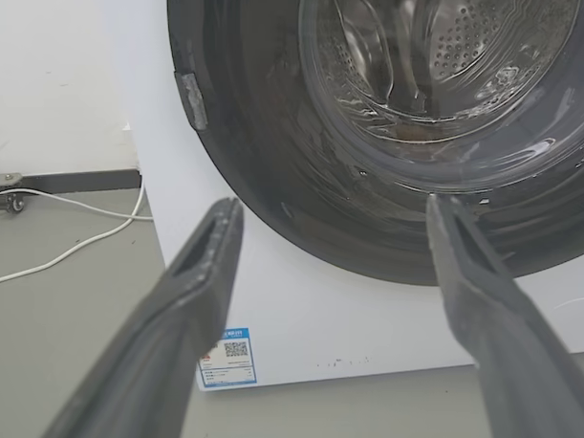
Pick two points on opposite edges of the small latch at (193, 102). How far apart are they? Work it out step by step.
True span ≈ 4.9 cm
Opposite edges: (183, 71), (202, 130)
Apparent span = √((202 − 183)² + (130 − 71)²) = 62 px
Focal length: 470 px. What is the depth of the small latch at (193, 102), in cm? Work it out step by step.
Distance from the camera = focal length × true span / apparent span = 470 × 4.9 / 62 = 37.1 cm
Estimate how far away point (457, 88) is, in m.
0.498
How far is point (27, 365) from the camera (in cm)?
72.2
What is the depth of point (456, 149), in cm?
50.2
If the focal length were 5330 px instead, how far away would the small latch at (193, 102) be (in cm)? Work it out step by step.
Distance from the camera = focal length × true span / apparent span = 5330 × 4.9 / 62 = 421.2 cm
